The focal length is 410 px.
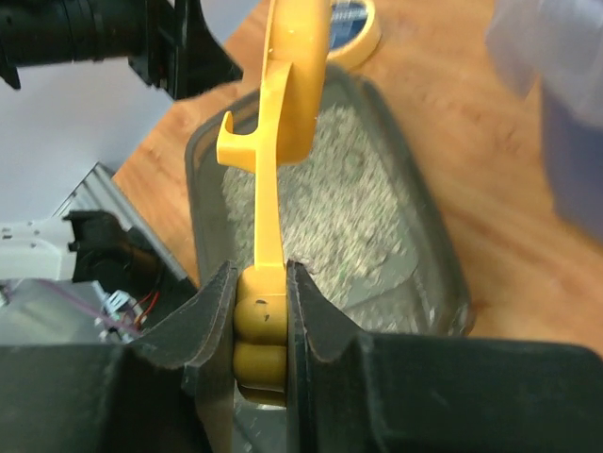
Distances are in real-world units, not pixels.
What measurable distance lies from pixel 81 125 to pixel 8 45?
45.4cm

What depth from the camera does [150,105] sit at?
0.732 meters

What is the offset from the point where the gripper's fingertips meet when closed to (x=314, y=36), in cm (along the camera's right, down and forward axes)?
(2.2, -10.4, 3.7)

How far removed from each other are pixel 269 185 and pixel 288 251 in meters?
0.327

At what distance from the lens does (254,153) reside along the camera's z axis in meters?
0.178

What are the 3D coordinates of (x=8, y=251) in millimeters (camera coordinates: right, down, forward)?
(-307, 26, 391)

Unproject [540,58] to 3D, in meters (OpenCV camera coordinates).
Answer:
(0.108, -0.076, 0.194)

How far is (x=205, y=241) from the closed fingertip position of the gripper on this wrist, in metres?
0.350

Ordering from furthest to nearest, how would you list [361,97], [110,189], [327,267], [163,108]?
[163,108] → [110,189] → [327,267] → [361,97]

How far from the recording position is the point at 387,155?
39.4 cm

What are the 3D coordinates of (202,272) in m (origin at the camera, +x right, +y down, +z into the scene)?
(-0.118, 0.054, 0.468)

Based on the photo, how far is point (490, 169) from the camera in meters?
0.443

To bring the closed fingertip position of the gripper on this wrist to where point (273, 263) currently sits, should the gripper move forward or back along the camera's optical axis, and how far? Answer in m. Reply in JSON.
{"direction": "back", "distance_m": 0.019}

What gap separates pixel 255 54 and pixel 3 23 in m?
0.460

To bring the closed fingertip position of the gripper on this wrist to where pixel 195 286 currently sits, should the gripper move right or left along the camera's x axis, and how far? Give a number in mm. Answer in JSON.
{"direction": "left", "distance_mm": 128}

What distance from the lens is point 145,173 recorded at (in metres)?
0.671

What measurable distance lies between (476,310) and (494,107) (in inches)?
8.94

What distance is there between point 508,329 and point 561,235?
100 mm

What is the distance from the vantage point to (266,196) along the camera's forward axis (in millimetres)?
154

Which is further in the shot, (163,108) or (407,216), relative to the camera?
(163,108)

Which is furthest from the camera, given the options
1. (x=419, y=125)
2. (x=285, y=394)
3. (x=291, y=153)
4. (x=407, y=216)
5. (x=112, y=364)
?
(x=419, y=125)

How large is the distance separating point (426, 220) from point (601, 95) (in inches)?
7.83

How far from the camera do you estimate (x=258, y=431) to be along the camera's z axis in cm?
42.3

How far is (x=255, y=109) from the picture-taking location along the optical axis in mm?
501

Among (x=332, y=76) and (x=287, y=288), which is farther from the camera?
(x=332, y=76)

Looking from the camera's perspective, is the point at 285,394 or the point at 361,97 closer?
the point at 285,394

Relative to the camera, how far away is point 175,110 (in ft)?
2.299
